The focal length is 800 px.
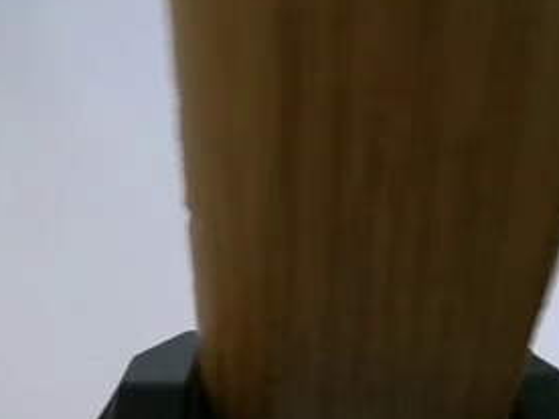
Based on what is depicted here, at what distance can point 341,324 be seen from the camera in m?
0.063

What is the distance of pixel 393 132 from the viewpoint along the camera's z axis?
5.5cm

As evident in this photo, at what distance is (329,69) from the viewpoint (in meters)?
0.054

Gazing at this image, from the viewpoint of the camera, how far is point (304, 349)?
6.5 cm

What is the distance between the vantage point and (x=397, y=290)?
0.199ft

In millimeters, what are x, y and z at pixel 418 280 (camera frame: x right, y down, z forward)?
(10, 5, 60)

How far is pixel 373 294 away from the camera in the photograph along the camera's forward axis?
0.061m

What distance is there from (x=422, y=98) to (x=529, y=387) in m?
0.034

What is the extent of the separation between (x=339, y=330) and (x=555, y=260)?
0.056 feet

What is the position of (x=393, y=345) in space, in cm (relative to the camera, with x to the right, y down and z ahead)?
(0.9, 1.1, 6.4)

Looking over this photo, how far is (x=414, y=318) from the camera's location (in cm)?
6.2

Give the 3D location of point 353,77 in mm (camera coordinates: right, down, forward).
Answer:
(5, -9, 54)

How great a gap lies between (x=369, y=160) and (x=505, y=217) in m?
0.011

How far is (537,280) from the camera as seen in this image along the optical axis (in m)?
0.060

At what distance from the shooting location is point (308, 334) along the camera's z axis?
0.064 m

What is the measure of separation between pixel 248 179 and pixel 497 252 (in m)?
0.019
